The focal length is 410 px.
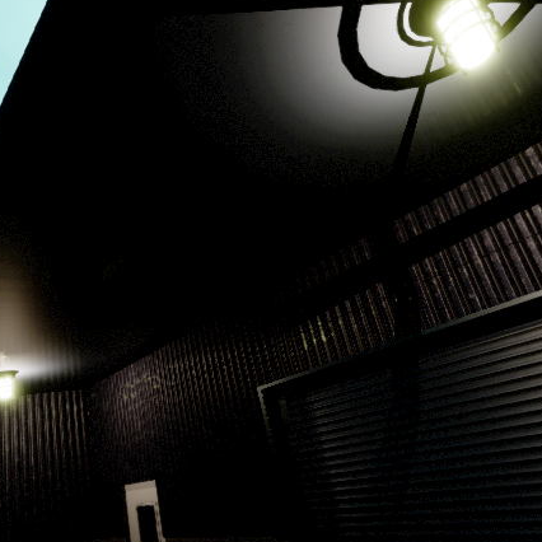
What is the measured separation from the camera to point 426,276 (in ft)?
15.2

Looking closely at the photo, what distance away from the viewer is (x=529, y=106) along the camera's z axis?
3450mm

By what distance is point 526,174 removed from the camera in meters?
4.09

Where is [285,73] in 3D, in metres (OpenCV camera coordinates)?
(0.08, -1.19, 2.52)

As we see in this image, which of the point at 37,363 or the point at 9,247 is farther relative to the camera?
the point at 37,363

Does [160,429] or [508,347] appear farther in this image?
[160,429]

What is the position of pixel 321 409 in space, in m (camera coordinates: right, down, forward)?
(0.70, 1.97, 5.71)

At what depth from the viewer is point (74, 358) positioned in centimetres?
725

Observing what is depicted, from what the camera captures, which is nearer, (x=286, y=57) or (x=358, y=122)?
(x=286, y=57)

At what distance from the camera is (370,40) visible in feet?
8.03

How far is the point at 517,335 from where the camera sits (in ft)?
13.8

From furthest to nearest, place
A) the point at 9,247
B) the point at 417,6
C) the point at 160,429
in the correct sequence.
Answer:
1. the point at 160,429
2. the point at 9,247
3. the point at 417,6

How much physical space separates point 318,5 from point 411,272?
10.7 ft

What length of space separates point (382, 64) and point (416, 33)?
0.80 feet

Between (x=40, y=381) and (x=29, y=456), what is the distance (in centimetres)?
192

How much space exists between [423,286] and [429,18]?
9.70ft

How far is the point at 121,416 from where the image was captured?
29.0 feet

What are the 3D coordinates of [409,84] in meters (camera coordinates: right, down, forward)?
(0.95, -1.27, 2.87)

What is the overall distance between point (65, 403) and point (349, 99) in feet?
32.1

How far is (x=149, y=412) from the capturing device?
810 centimetres

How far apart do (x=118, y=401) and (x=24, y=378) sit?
6.61ft

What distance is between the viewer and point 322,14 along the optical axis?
2.22 m

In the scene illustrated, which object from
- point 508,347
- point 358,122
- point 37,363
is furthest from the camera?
point 37,363
